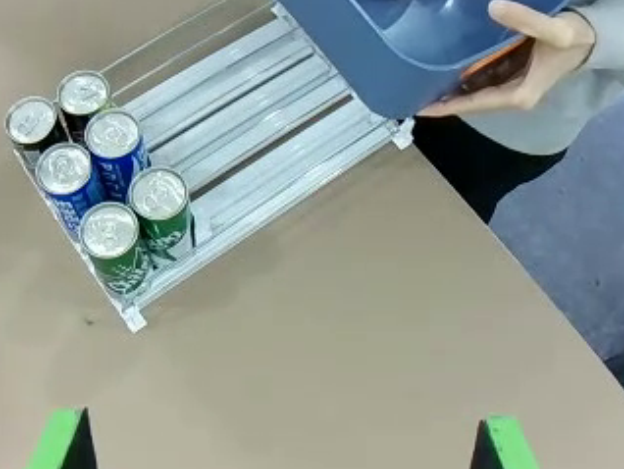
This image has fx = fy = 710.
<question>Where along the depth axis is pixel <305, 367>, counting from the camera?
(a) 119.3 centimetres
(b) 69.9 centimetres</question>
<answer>(b)</answer>
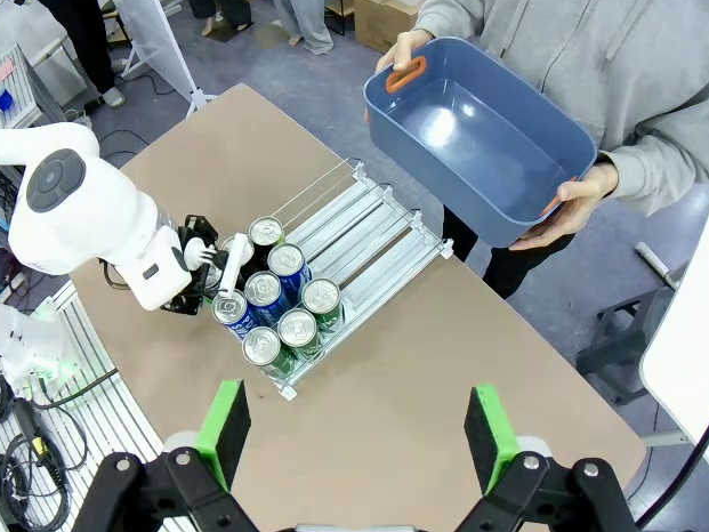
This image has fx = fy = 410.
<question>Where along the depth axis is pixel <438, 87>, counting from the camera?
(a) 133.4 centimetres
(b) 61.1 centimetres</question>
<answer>(b)</answer>
